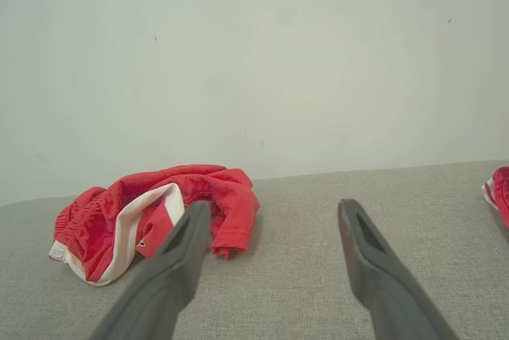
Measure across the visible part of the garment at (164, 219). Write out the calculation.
Physical size: about 19.8 cm
Edge pixels: (53, 244), (255, 199)
Size in pixels = sqrt((255 - 53)^2 + (244 - 199)^2) = 207 px
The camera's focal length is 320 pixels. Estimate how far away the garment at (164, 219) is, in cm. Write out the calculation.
Distance from the camera = focal length * physical size / size in pixels = 320 * 19.8 / 207 = 30.6 cm
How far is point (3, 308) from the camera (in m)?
0.30
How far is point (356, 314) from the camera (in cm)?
24.0
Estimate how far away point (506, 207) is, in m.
0.30
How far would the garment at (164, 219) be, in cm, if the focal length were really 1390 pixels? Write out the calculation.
Distance from the camera = focal length * physical size / size in pixels = 1390 * 19.8 / 207 = 133.0 cm
